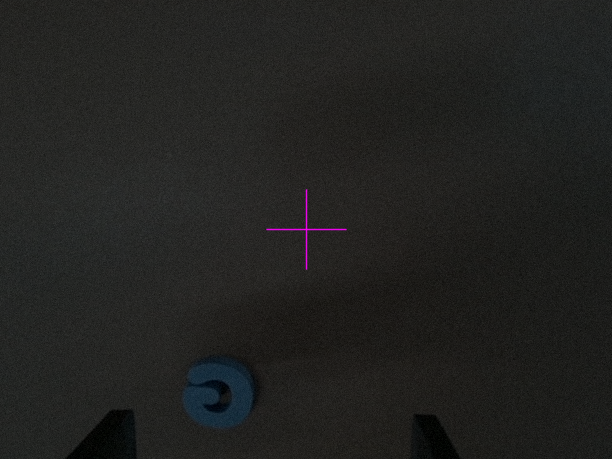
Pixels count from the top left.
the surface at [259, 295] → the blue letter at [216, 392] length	1.9 inches
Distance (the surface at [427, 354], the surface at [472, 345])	0.8 inches
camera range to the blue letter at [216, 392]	8.1 inches
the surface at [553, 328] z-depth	8.0 inches
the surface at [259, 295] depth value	8.1 inches
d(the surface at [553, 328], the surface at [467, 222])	2.5 inches
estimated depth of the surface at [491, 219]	7.8 inches
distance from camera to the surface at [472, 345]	8.1 inches
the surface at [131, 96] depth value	7.7 inches
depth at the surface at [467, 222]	7.8 inches
